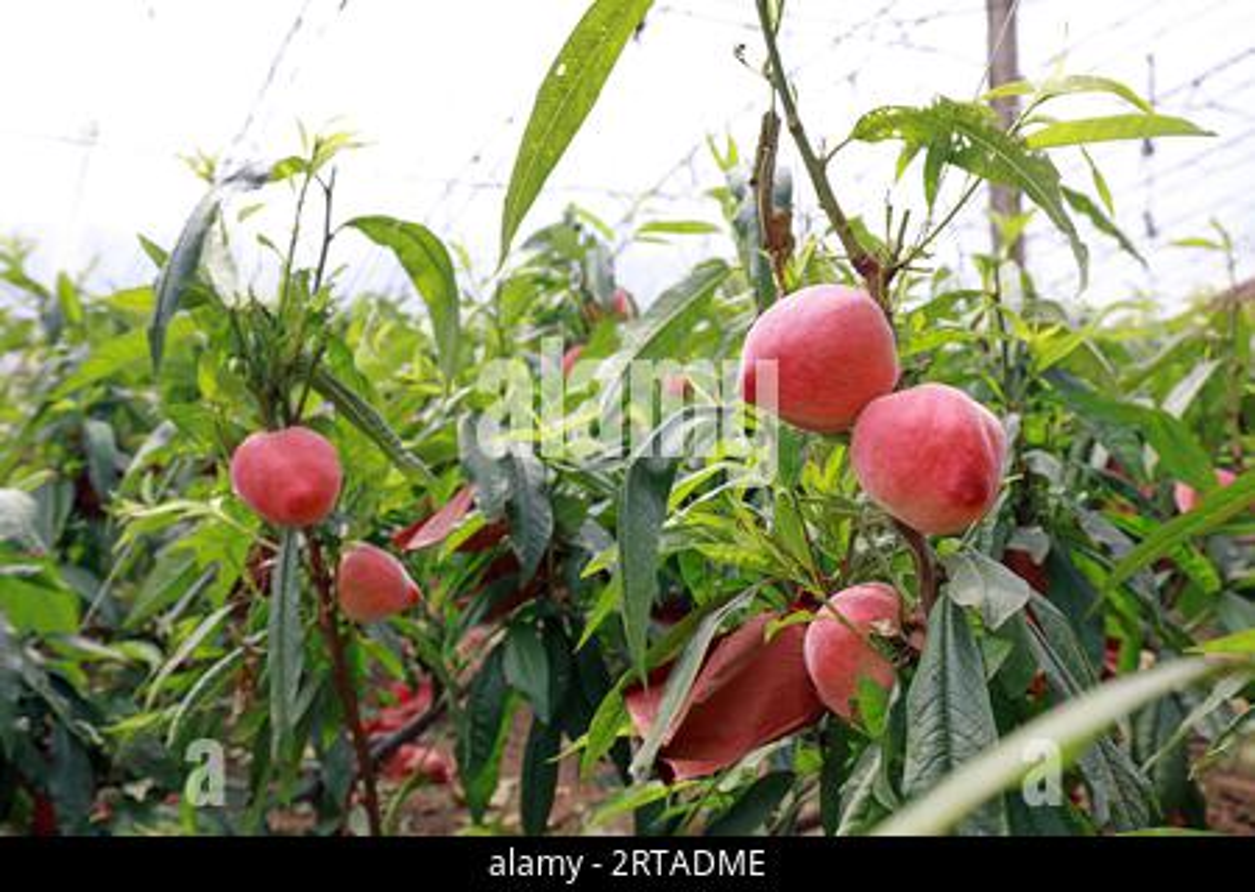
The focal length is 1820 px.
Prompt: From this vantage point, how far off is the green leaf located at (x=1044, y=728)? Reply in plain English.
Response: Roughly 51.9 cm.

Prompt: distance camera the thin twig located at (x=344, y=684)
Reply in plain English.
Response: Roughly 139.2 cm.

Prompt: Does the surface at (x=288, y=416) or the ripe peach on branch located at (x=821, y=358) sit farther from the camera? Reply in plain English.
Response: The surface at (x=288, y=416).

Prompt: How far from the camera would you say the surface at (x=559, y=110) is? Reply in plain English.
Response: I'd say 79.5 cm.

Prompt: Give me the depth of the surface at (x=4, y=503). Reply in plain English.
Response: Approximately 147.5 cm.

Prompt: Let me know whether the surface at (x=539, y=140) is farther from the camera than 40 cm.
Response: yes

